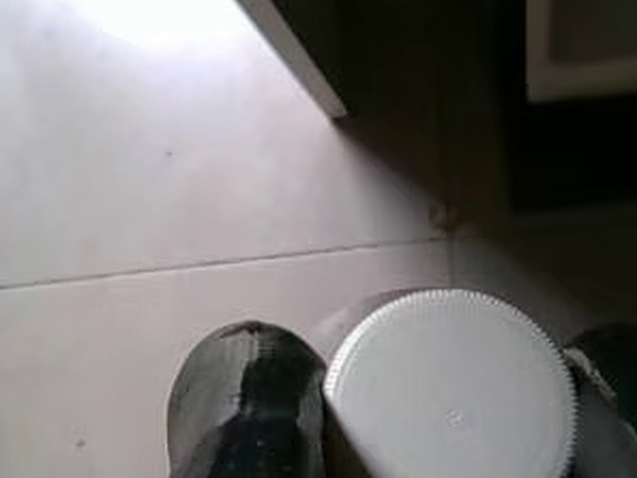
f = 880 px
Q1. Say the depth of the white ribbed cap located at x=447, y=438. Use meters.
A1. 0.087 m from the camera.

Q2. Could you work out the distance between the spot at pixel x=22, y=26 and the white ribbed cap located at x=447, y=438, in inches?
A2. Approximately 31.6 in.

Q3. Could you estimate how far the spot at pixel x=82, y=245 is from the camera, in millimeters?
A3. Looks like 771 mm.

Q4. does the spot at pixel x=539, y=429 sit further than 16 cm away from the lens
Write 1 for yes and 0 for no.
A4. 0

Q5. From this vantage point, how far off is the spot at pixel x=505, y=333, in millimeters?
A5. The spot at pixel x=505, y=333 sits about 91 mm away.

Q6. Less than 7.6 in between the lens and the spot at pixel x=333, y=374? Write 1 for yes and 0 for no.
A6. 1

